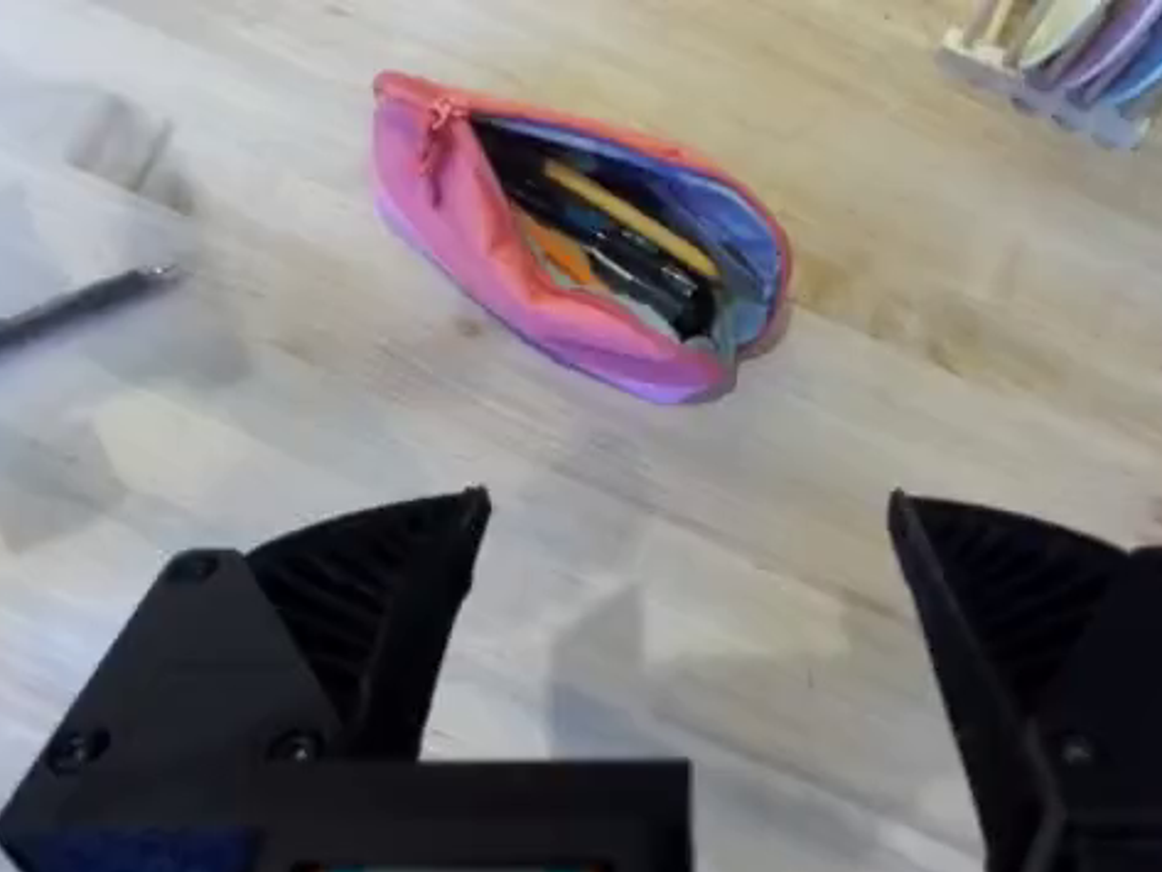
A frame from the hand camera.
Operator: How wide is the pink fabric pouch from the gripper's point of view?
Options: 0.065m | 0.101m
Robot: 0.101m
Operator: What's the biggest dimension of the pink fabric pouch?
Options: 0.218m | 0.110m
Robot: 0.218m
